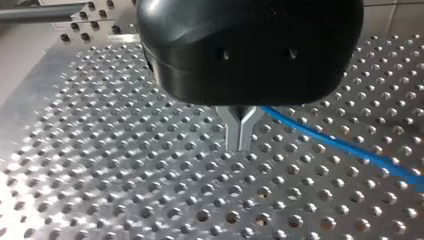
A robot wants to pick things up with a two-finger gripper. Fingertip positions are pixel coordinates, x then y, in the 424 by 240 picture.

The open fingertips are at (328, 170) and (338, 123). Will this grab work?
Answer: Yes

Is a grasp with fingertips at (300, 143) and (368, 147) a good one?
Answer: No

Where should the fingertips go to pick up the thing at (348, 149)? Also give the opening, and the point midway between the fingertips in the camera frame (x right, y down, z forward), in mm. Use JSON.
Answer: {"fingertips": [[310, 166], [337, 118]], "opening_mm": 54, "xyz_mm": [84, 9, 234]}

